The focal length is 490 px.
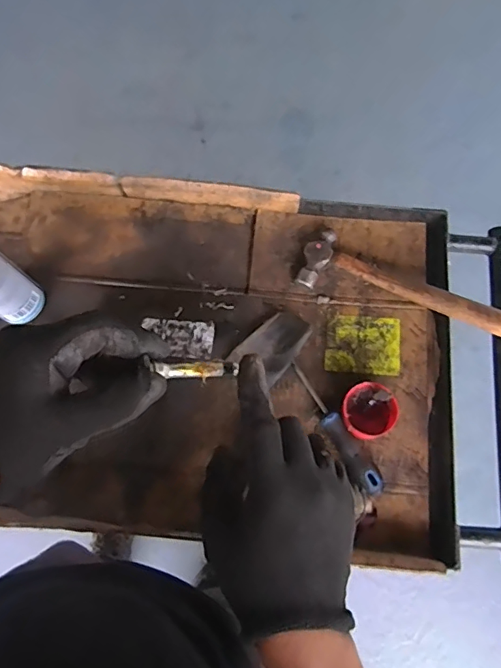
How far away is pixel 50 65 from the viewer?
186.4 cm

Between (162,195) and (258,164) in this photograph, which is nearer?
(162,195)

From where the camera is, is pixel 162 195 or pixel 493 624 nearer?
pixel 162 195

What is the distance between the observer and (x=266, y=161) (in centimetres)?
163.8

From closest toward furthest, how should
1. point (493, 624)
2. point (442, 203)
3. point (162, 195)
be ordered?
point (162, 195) → point (493, 624) → point (442, 203)

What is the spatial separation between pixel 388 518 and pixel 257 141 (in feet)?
4.525

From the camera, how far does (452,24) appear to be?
5.890ft

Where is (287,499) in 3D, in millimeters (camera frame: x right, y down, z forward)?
(23, 100, 297)

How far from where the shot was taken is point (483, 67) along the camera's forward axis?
1737mm

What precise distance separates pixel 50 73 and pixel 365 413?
1911mm

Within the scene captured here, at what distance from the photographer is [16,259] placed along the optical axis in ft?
2.293

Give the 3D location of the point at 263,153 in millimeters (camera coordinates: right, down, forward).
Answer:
(45, -619, 1641)

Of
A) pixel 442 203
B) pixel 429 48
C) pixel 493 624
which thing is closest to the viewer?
pixel 493 624

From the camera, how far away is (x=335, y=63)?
5.578ft

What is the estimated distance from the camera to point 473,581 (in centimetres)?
127.4

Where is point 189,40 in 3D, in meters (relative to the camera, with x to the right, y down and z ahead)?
(-0.233, -1.123, 1.828)

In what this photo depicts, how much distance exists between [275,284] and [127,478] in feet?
1.041

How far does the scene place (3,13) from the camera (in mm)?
1841

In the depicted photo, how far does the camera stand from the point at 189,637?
17.67 inches

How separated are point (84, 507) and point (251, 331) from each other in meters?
0.299

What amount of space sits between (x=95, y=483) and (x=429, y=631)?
1.080 m

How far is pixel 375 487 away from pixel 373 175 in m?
1.309

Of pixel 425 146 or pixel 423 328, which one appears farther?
pixel 425 146
